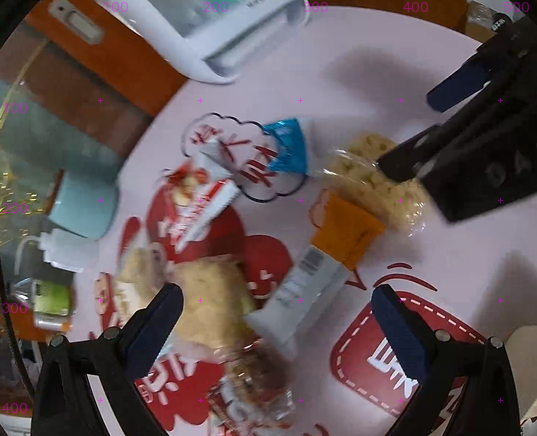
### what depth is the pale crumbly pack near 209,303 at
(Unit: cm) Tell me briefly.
16.1 cm.

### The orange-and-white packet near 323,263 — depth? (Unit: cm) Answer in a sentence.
It's about 15.9 cm away.

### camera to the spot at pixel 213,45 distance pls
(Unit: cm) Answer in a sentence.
Its depth is about 23.4 cm.

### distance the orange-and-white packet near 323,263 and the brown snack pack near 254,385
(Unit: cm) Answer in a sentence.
The distance is about 11.3 cm.

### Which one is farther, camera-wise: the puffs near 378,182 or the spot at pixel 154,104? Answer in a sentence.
The spot at pixel 154,104 sits farther back.

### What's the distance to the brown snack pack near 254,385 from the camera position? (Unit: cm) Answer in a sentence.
It's 14.3 cm away.

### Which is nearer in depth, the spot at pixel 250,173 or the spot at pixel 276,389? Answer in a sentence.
It looks like the spot at pixel 276,389 is nearer.

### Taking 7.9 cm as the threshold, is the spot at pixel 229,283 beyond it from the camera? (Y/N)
Y

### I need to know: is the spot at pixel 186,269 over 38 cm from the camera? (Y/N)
N

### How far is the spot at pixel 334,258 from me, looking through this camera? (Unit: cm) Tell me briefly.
About 15.7 cm.

